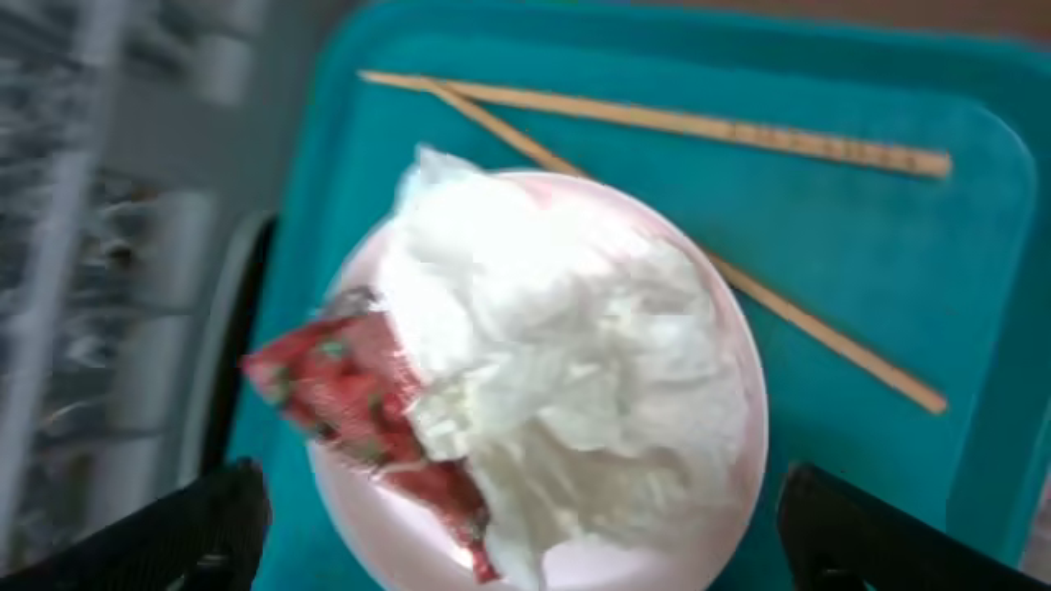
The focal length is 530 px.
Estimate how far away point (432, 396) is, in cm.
21.0
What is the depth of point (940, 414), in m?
0.181
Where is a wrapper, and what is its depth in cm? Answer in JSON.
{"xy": [353, 403], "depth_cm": 21.4}
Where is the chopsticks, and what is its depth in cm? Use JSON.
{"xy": [690, 122], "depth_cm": 20.4}
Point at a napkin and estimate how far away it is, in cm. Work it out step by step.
Location: (559, 347)
Endpoints: (505, 176), (619, 545)
Size in pixels = √((619 - 505)² + (545 - 176)²) = 386 px
True size ≈ 14.8 cm
Distance = focal length × true size / size in pixels = 530 × 14.8 / 386 = 20.3 cm
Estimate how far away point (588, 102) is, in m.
0.217
